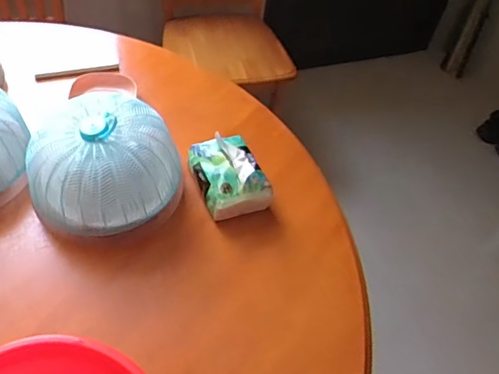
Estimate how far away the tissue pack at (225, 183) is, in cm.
82.4
